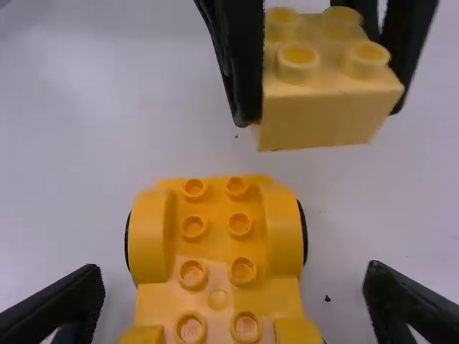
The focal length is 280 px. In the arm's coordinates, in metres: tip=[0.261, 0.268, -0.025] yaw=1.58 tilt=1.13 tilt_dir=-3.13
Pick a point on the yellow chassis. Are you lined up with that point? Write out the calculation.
Yellow chassis: pixel (215, 222)
Spot straight below the gripper: (232, 278)
Gap right in the image ≈ -0.006 m
Gap up in the image ≈ 0.018 m
Image right, in the arm's axes = (cos(yaw), sin(yaw)) = (cos(1.58), sin(1.58)) = (-0.009, 1.000)
Image up, in the arm's axes = (-sin(yaw), cos(yaw)) = (-1.000, -0.009)
Move = gap right · image right + gap up · image up = -0.006 · (-0.009, 1.000) + 0.018 · (-1.000, -0.009) = (-0.018, -0.006) m
Target = tip + move = (0.261, 0.268) + (-0.018, -0.006) = (0.243, 0.262) m
Distance to move = √((-0.018)² + (-0.006)²) = 0.019 m
Lined up (within 0.02 m)? 0.019 < 0.02, so yes
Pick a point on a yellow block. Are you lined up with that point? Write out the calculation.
Yellow block: pixel (322, 100)
Spot straight below the gripper: (232, 278)
Gap right in the image ≈ 0.021 m
Gap up in the image ≈ 0.021 m
Image right, in the arm's axes = (cos(yaw), sin(yaw)) = (cos(1.58), sin(1.58)) = (-0.009, 1.000)
Image up, in the arm's axes = (-sin(yaw), cos(yaw)) = (-1.000, -0.009)
Move = gap right · image right + gap up · image up = 0.021 · (-0.009, 1.000) + 0.021 · (-1.000, -0.009) = (-0.021, 0.021) m
Target = tip + move = (0.261, 0.268) + (-0.021, 0.021) = (0.240, 0.289) m
Distance to move = √((-0.021)² + 0.021²) = 0.030 m
Lined up (within 0.02 m)? 0.030 ≥ 0.02, so no
